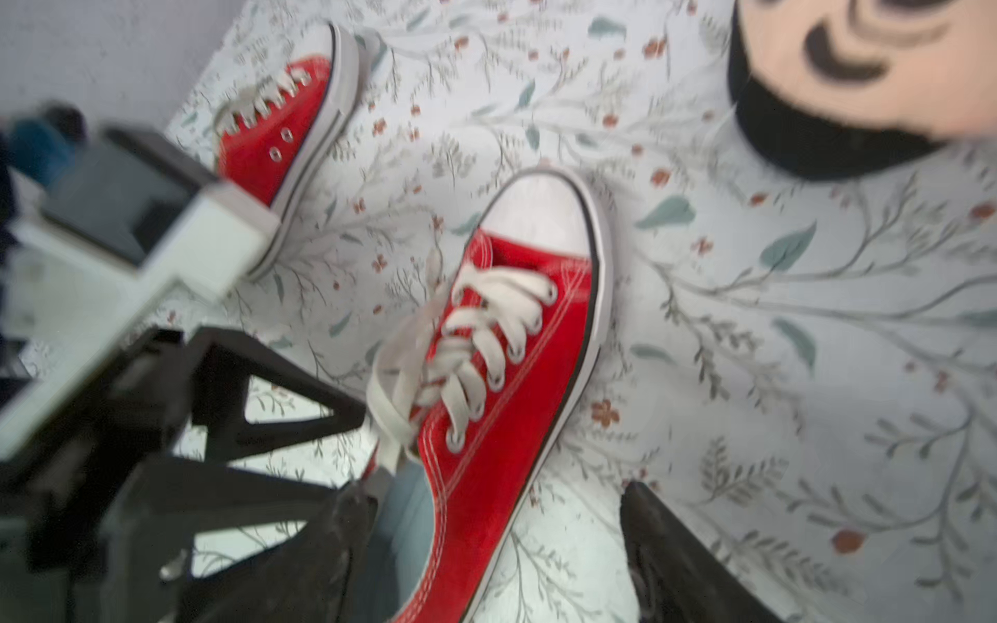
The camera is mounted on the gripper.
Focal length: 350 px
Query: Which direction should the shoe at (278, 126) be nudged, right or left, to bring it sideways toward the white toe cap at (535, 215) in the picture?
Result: Right.
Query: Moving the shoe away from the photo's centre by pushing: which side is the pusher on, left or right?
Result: Right.
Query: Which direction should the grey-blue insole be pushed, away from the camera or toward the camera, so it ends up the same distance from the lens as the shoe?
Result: Away from the camera.
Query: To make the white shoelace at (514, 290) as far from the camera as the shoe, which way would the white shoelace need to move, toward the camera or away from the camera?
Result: Away from the camera.
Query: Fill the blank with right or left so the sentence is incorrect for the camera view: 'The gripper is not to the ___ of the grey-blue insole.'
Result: Right.
